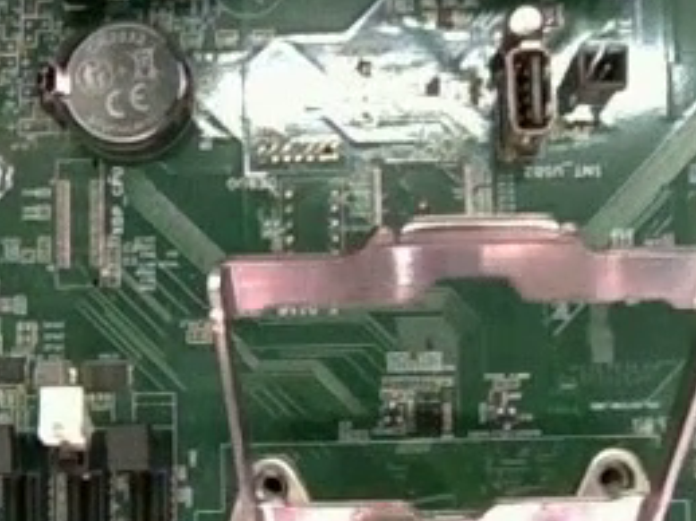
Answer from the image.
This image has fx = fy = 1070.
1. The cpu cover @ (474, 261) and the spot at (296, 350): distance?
That's roughly 0.06 metres.
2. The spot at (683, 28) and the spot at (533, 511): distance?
That's roughly 0.08 metres.
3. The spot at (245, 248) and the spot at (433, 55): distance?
That's roughly 0.05 metres.
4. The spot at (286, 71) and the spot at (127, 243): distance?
That's roughly 0.04 metres.
